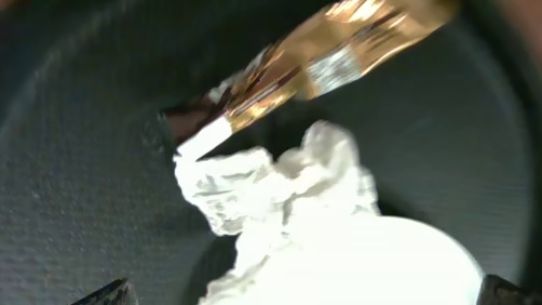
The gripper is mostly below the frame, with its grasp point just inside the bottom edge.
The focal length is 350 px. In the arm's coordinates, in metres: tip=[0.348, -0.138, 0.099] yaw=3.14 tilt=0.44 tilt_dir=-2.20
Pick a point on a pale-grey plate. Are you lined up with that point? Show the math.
Pale-grey plate: at (341, 300)
Going straight down, the gripper lands at: (261, 218)
Offset right in the picture ~ 0.049 m
Offset up in the picture ~ -0.054 m
Picture right, in the arm's axes = (cos(yaw), sin(yaw)) = (cos(3.14), sin(3.14)) = (-1.000, 0.002)
Picture up, in the arm's axes = (-sin(yaw), cos(yaw)) = (-0.002, -1.000)
Move = offset right * picture right + offset up * picture up = 0.049 * (-1.000, 0.002) + (-0.054) * (-0.002, -1.000) = (-0.049, 0.054) m
Goal = tip + move = (0.348, -0.138) + (-0.049, 0.054) = (0.299, -0.084) m
Length of the move = sqrt((-0.049)**2 + 0.054**2) = 0.073 m
Lined up (within 0.02 m)? 0.073 >= 0.02, so no
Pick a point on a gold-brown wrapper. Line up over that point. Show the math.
Gold-brown wrapper: at (321, 56)
Going straight down, the gripper lands at: (261, 218)
Offset right in the picture ~ 0.030 m
Offset up in the picture ~ 0.083 m
Picture right, in the arm's axes = (cos(yaw), sin(yaw)) = (cos(3.14), sin(3.14)) = (-1.000, 0.002)
Picture up, in the arm's axes = (-sin(yaw), cos(yaw)) = (-0.002, -1.000)
Move = offset right * picture right + offset up * picture up = 0.030 * (-1.000, 0.002) + 0.083 * (-0.002, -1.000) = (-0.030, -0.083) m
Goal = tip + move = (0.348, -0.138) + (-0.030, -0.083) = (0.318, -0.221) m
Length of the move = sqrt((-0.030)**2 + (-0.083)**2) = 0.088 m
Already lined up (within 0.02 m)? 0.088 >= 0.02, so no
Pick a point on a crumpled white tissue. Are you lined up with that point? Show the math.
Crumpled white tissue: at (278, 193)
Going straight down, the gripper lands at: (261, 218)
Offset right in the picture ~ 0.009 m
Offset up in the picture ~ 0.014 m
Picture right, in the arm's axes = (cos(yaw), sin(yaw)) = (cos(3.14), sin(3.14)) = (-1.000, 0.002)
Picture up, in the arm's axes = (-sin(yaw), cos(yaw)) = (-0.002, -1.000)
Move = offset right * picture right + offset up * picture up = 0.009 * (-1.000, 0.002) + 0.014 * (-0.002, -1.000) = (-0.009, -0.014) m
Goal = tip + move = (0.348, -0.138) + (-0.009, -0.014) = (0.339, -0.152) m
Length of the move = sqrt((-0.009)**2 + (-0.014)**2) = 0.017 m
Lined up (within 0.02 m)? 0.017 < 0.02, so yes
